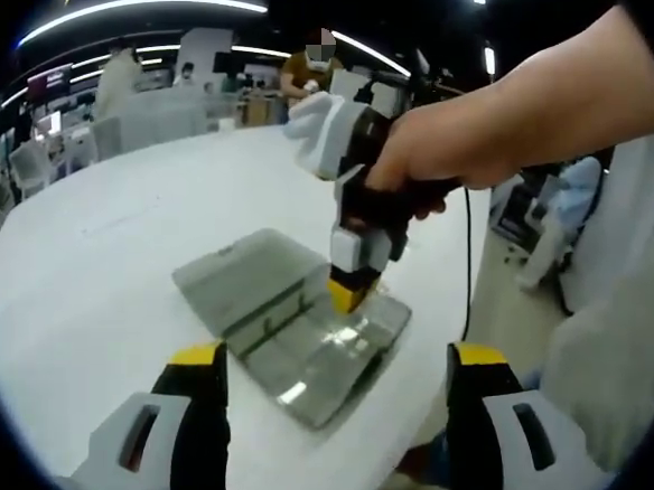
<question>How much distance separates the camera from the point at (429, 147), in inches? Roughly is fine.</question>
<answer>It's roughly 5 inches from the lens.</answer>
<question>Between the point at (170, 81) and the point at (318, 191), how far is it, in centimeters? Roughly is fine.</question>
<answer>About 412 centimeters, straight-line.</answer>
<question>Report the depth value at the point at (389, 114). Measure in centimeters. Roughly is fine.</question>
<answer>The point at (389, 114) sits about 154 centimeters away.</answer>
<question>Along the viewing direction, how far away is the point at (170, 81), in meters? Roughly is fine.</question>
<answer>Roughly 2.55 meters.</answer>
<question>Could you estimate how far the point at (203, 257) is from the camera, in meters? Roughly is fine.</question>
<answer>Approximately 0.27 meters.</answer>
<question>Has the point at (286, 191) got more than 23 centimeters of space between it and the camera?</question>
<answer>Yes</answer>
